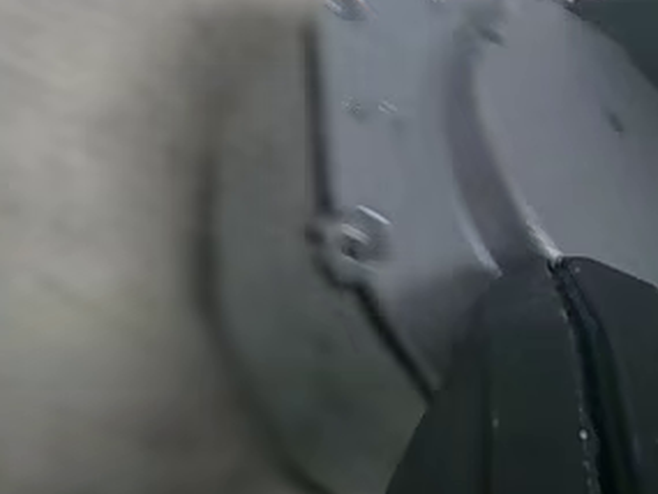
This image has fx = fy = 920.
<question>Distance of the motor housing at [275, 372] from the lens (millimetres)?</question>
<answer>Maybe 117 mm.</answer>
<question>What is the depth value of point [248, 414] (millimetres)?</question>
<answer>That's 124 mm.</answer>
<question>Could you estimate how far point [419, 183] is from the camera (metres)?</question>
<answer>Roughly 0.10 m from the viewpoint.</answer>
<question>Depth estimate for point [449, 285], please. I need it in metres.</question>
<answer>Close to 0.10 m.</answer>
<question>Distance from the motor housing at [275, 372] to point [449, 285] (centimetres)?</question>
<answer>Just about 3 cm.</answer>
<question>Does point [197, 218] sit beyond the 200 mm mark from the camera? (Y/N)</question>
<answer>N</answer>
